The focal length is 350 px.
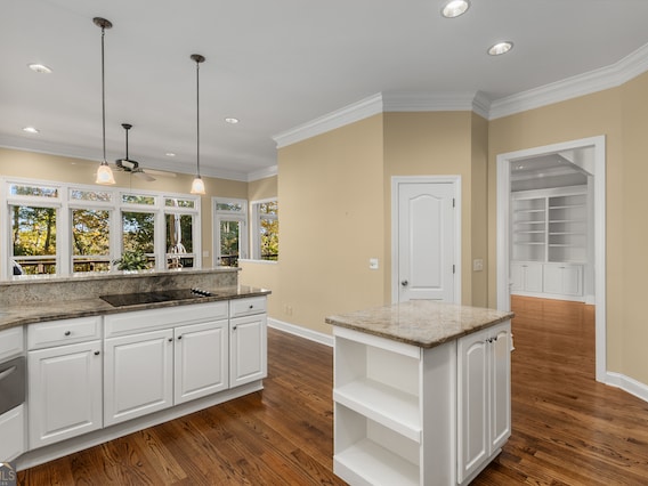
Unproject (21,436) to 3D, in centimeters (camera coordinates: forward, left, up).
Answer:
(197, 177, -113)

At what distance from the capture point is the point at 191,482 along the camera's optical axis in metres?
1.98

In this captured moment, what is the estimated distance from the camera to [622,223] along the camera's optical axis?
3.33m

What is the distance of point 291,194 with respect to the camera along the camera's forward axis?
515cm

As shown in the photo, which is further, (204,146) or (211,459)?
(204,146)

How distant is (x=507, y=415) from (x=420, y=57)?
289 centimetres

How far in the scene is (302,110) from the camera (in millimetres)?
4316

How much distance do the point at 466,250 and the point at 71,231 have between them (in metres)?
6.20

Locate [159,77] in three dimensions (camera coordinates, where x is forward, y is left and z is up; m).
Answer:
(3.41, 1.64, 1.65)

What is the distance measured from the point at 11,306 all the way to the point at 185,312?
1.13m

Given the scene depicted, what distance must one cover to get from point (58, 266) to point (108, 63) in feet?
13.6

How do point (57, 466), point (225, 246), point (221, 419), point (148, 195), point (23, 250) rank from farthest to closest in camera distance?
point (225, 246) → point (148, 195) → point (23, 250) → point (221, 419) → point (57, 466)

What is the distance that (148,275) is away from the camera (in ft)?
9.86

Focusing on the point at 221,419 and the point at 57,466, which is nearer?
the point at 57,466

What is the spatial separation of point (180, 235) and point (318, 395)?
5.26 metres

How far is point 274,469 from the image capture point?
2110 mm

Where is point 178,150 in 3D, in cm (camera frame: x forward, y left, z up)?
(613, 259, 165)

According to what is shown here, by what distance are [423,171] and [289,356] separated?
8.66 ft

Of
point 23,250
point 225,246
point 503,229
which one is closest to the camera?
point 503,229

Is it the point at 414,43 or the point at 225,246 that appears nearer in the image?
the point at 414,43

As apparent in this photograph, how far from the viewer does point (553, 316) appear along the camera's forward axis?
6274 millimetres

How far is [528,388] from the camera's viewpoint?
10.9 feet

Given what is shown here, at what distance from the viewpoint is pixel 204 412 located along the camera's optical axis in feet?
9.20
